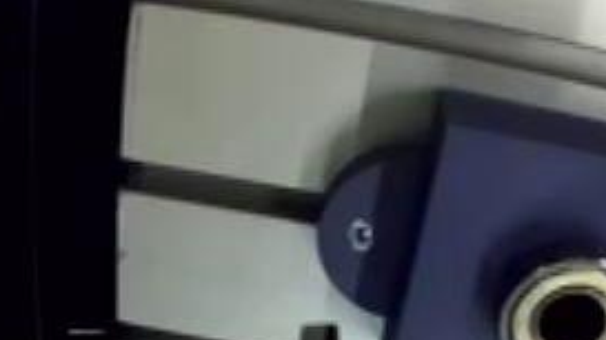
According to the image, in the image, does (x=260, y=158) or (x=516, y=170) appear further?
(x=260, y=158)

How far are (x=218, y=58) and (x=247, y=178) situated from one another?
0.114 ft

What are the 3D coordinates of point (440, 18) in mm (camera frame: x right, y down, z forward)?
(32, -36, 198)

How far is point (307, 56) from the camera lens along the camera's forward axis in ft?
0.65

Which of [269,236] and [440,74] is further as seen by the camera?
[269,236]

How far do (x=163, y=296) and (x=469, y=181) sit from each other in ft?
0.31

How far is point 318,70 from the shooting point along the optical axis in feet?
0.66

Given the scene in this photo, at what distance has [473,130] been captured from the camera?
0.582ft

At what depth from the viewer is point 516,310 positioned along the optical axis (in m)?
0.18

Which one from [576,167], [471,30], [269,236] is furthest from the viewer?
[269,236]

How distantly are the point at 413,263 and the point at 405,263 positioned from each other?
0.036ft

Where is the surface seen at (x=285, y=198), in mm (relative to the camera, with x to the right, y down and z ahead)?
(-5, 7, 221)

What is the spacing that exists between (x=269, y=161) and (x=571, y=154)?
0.07m

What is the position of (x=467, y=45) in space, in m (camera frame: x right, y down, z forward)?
(0.039, -0.030, 0.200)

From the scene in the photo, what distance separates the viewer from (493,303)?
0.19 meters

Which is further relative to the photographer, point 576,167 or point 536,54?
point 536,54

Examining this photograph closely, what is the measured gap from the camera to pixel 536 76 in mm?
196

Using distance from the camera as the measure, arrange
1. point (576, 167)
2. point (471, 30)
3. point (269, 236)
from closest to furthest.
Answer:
point (576, 167) → point (471, 30) → point (269, 236)

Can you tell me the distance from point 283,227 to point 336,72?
0.04 meters

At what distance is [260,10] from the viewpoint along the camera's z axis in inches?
7.94

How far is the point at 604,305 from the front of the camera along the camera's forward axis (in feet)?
0.60

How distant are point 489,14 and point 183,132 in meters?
0.08

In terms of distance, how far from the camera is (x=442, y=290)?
192mm
